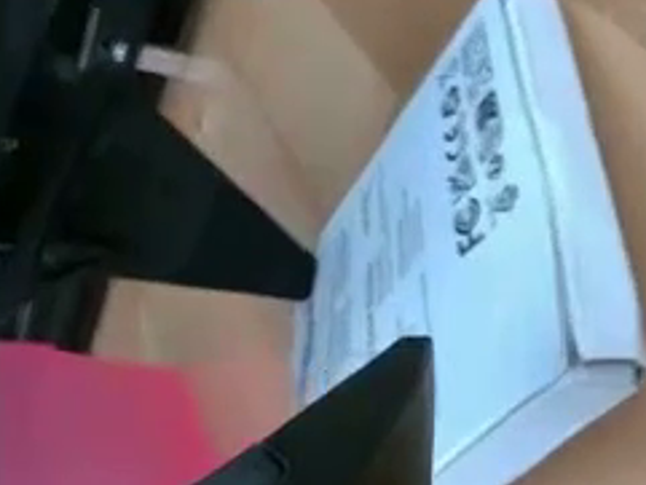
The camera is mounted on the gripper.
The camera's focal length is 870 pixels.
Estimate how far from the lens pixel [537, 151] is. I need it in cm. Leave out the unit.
14.3
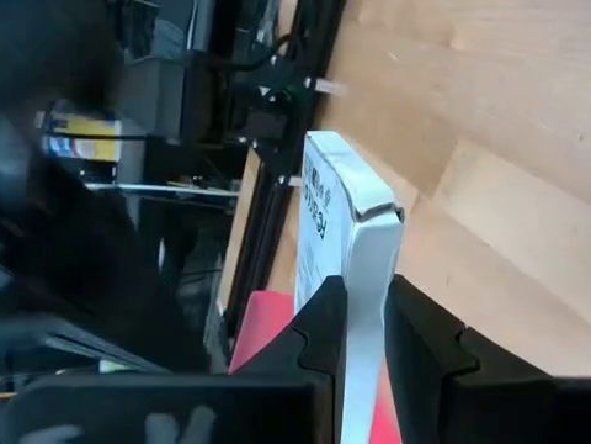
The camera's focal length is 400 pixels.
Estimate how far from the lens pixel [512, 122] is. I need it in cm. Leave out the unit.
21.6
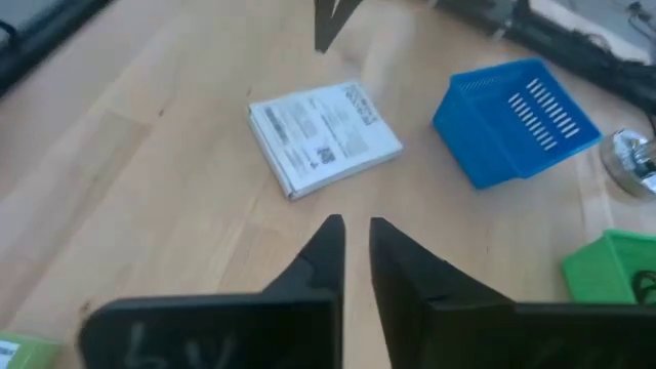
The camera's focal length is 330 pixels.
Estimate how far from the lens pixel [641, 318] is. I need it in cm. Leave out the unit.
3.6
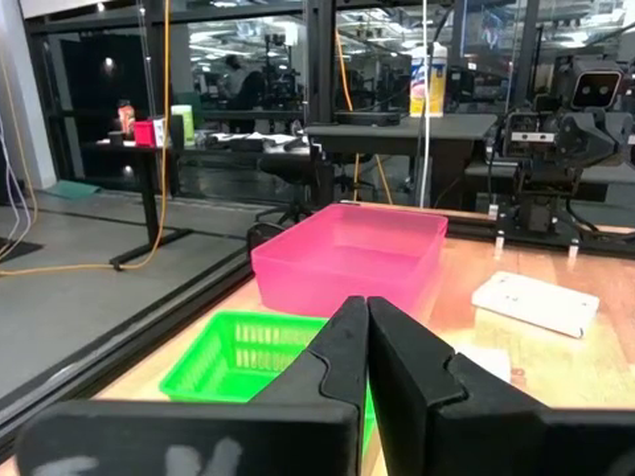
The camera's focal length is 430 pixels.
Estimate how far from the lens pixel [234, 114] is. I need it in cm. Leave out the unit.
351.1
